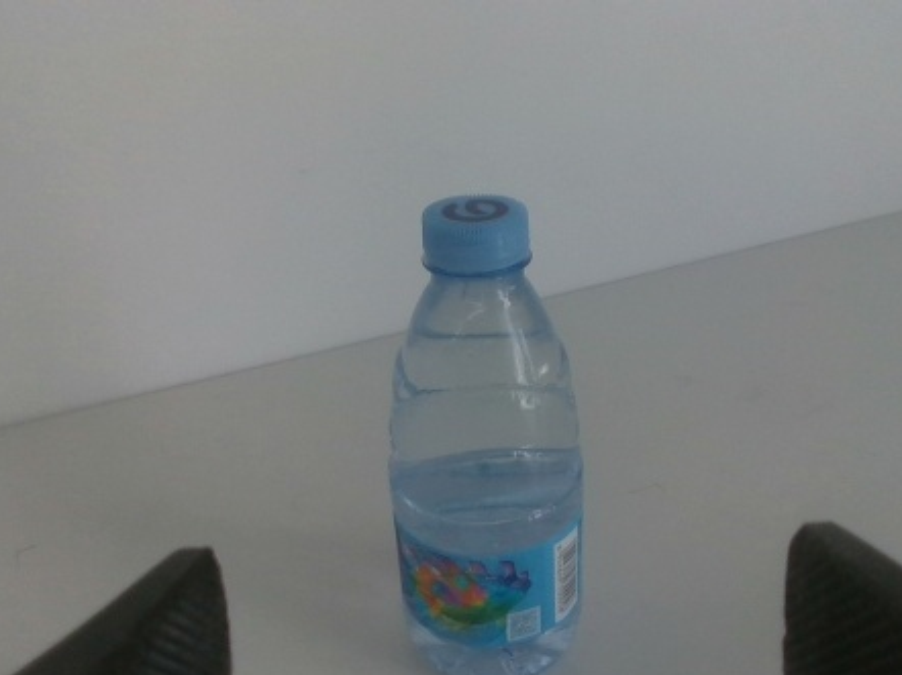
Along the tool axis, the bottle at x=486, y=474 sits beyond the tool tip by 6.4 in.
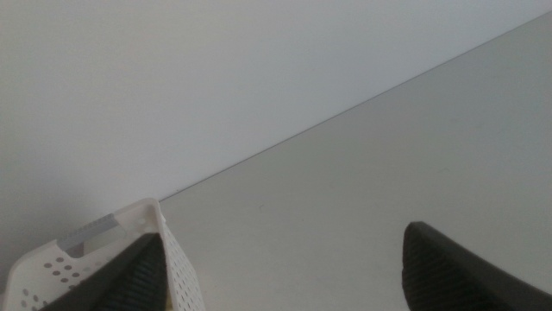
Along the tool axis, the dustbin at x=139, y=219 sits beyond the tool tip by 12.9 in.
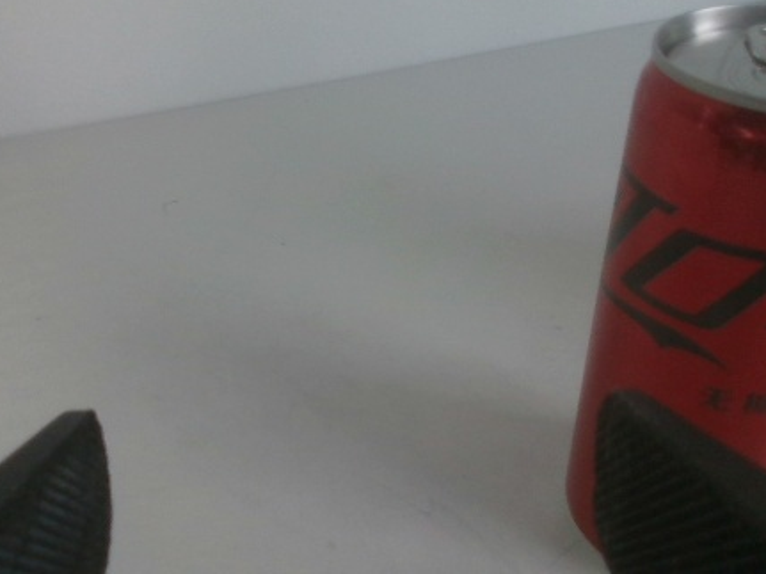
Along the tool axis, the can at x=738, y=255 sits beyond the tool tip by 1.9 in.
